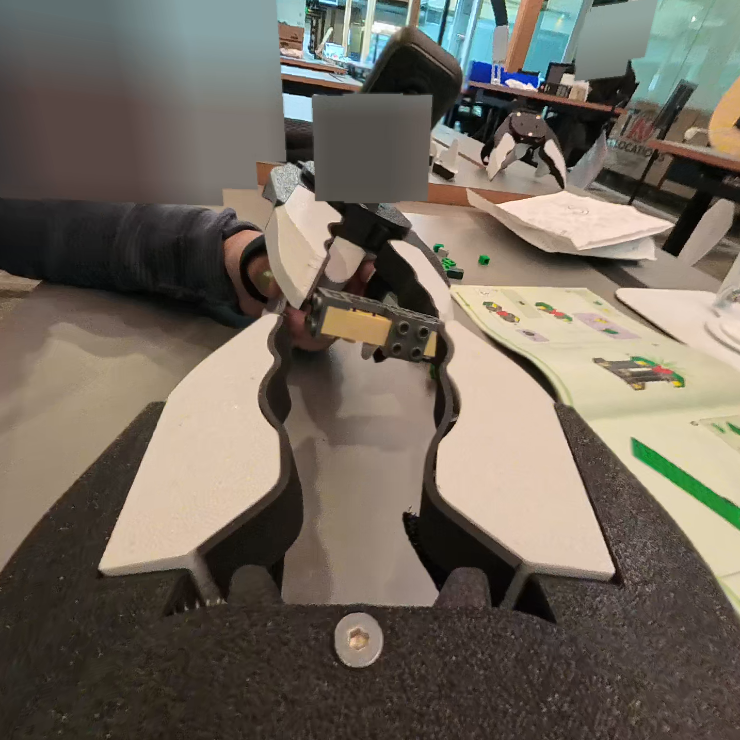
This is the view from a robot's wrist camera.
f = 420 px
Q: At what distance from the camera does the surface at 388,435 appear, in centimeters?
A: 23.8 centimeters
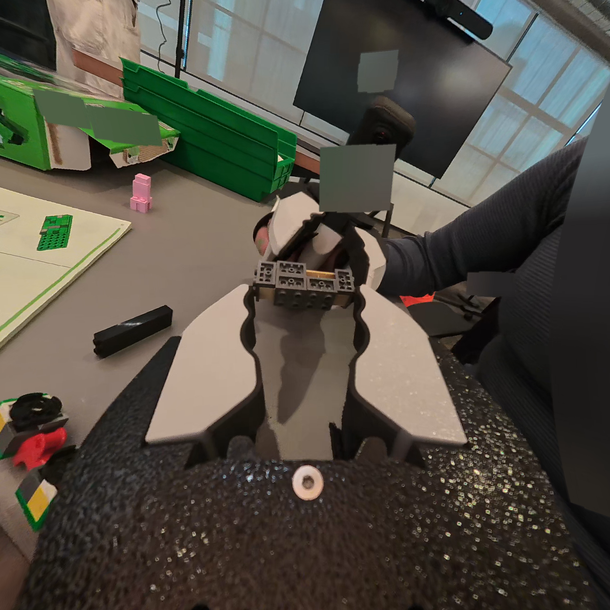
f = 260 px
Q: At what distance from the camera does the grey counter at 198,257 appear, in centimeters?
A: 28.6 centimeters
